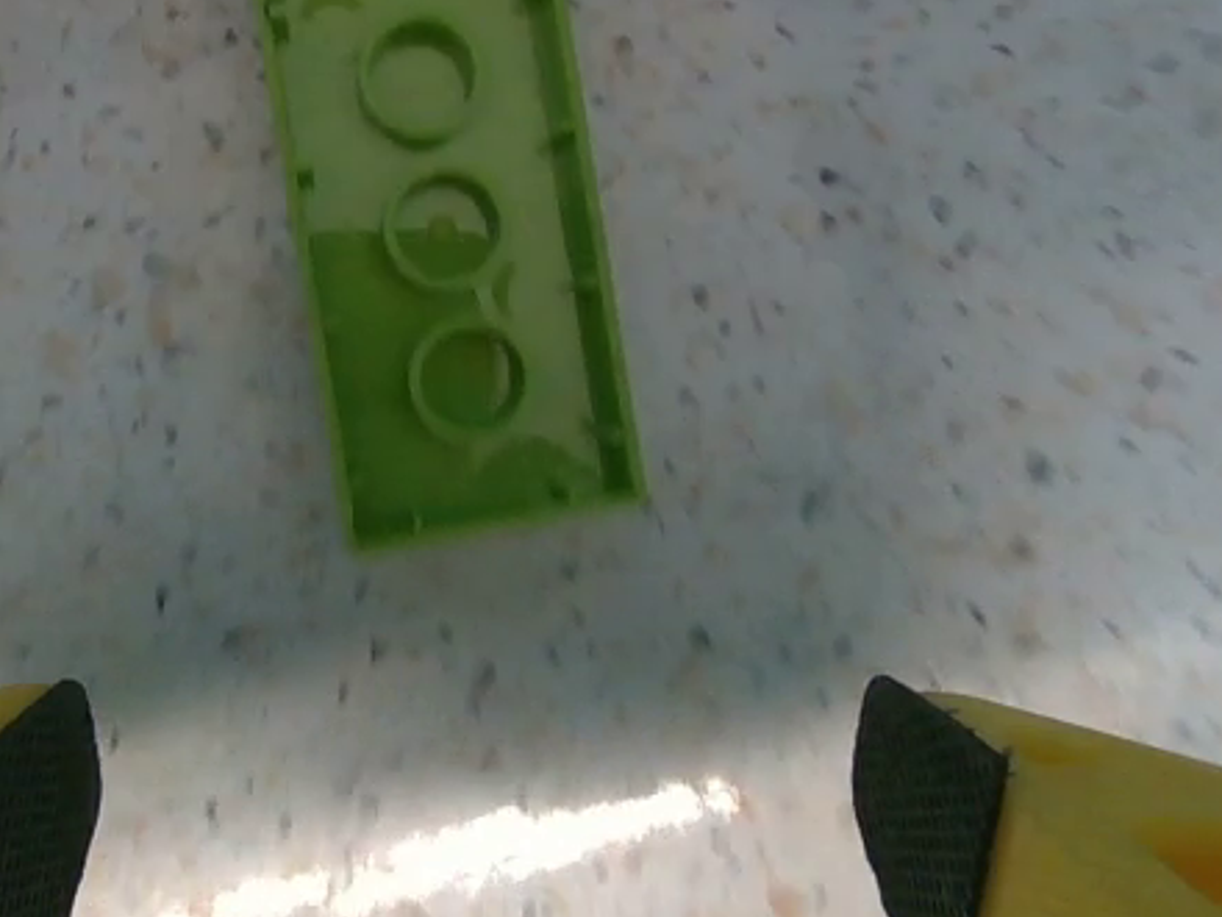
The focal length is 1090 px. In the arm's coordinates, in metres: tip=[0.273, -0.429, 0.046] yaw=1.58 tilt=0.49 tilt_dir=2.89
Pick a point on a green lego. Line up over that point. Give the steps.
Green lego: at (423, 84)
Going straight down, the gripper lands at: (442, 647)
Gap right in the picture ≈ -0.003 m
Gap up in the picture ≈ 0.062 m
Picture right, in the arm's axes = (cos(yaw), sin(yaw)) = (cos(1.58), sin(1.58)) = (-0.009, 1.000)
Picture up, in the arm's axes = (-sin(yaw), cos(yaw)) = (-1.000, -0.009)
Move = gap right * picture right + gap up * picture up = -0.003 * (-0.009, 1.000) + 0.062 * (-1.000, -0.009) = (-0.062, -0.004) m
Goal = tip + move = (0.273, -0.429) + (-0.062, -0.004) = (0.211, -0.433) m
Length of the move = sqrt((-0.062)^2 + (-0.004)^2) = 0.062 m
Already lined up (within 0.02 m)? 0.062 >= 0.02, so no
